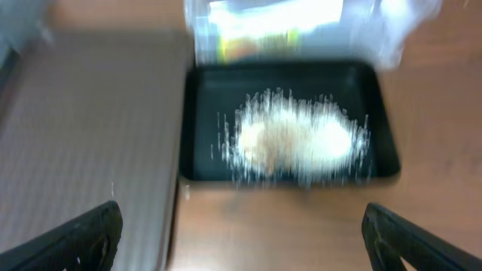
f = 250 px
**Question:** tool tip to the shallow black rectangular tray located at (220, 85), distance please
1: 300 millimetres
2: 472 millimetres
**Answer:** 1

